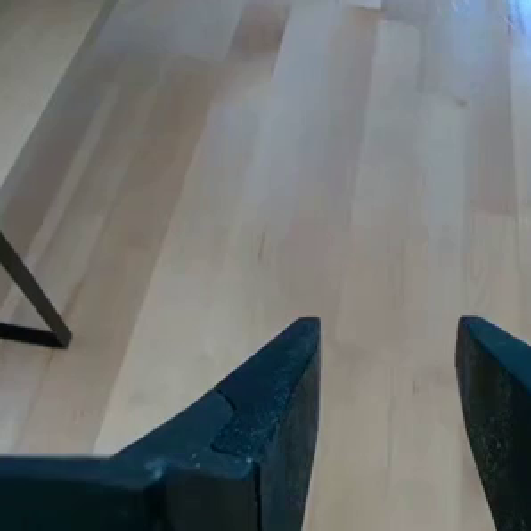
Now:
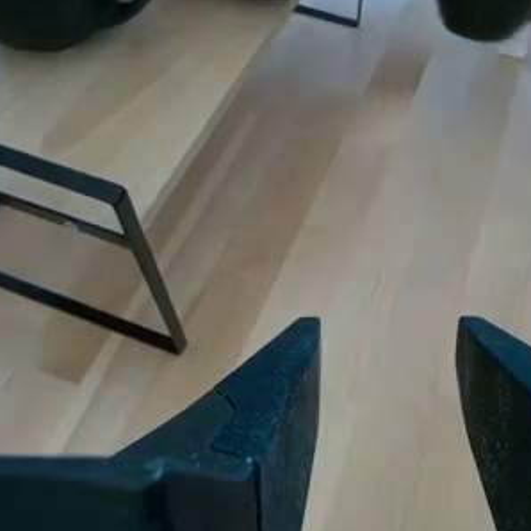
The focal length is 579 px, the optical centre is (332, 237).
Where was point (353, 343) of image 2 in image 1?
[246, 306]
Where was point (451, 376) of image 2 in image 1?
[346, 323]
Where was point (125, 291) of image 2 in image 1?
out of view
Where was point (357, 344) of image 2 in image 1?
[250, 307]
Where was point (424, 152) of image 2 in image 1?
[294, 110]
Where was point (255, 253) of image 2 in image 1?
[133, 233]
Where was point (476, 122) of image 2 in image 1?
[341, 74]
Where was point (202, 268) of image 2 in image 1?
[78, 255]
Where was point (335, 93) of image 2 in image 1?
[197, 60]
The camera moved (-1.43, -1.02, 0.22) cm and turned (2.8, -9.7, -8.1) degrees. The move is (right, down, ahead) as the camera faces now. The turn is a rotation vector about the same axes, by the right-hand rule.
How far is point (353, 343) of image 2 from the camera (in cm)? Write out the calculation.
Match in image 1: (246, 306)
Lens distortion: small
Without the rotation = (246, 306) rotated by (-2.8, 9.7, 8.1) degrees = (333, 328)
Parallax in x = 333 - 353 = -20 px
Pixels from centre = 333 - 332 = 1 px
Depth = (focal length * move right - pixels from centre * move ahead) / parallax = (579 * (-1.43) - 1 * 0.22) / (-20) = (-827.97 - 0.22) / (-20) = -828.19 / (-20) = 41.4 cm
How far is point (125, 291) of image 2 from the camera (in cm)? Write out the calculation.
Match in image 1: out of view, so can't triangulate
Depth by eye: about 43.6 cm
